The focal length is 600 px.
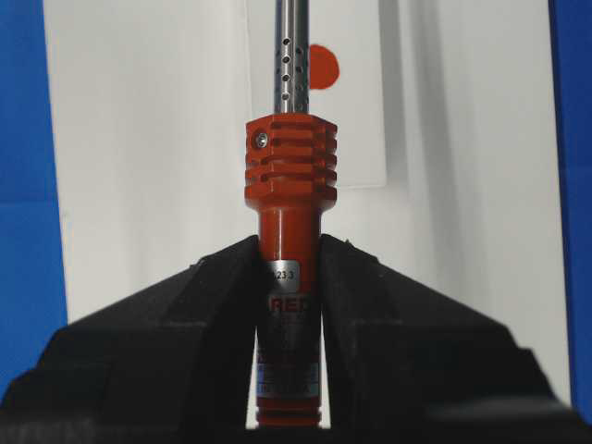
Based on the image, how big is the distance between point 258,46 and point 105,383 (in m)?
0.205

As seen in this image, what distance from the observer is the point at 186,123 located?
0.258 metres

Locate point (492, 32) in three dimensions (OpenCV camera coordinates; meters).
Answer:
(0.090, -0.089, 0.271)

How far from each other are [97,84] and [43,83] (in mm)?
24

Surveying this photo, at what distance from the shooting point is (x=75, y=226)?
25.4 centimetres

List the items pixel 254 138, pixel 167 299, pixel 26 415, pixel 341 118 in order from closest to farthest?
pixel 26 415 → pixel 167 299 → pixel 254 138 → pixel 341 118

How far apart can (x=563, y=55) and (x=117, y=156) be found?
0.685 ft

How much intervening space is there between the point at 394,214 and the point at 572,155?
9.4 centimetres

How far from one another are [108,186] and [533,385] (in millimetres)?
217

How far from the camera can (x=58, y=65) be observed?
0.829 feet

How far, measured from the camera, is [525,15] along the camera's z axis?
272 millimetres

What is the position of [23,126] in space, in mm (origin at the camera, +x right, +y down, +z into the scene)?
(-114, -44, 255)

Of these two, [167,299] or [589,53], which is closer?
[167,299]

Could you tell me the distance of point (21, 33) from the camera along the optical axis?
255mm

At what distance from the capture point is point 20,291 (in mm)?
257

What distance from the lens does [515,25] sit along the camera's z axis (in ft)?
0.892

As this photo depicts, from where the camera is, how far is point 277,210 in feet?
0.485

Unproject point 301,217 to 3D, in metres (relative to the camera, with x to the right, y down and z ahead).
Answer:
(0.002, -0.003, 0.148)

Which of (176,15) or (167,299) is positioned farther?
(176,15)

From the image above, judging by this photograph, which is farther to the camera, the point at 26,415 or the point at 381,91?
the point at 381,91

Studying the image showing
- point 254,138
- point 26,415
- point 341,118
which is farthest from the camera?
point 341,118

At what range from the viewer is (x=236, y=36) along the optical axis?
0.259 metres

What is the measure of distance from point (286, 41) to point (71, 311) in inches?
6.25
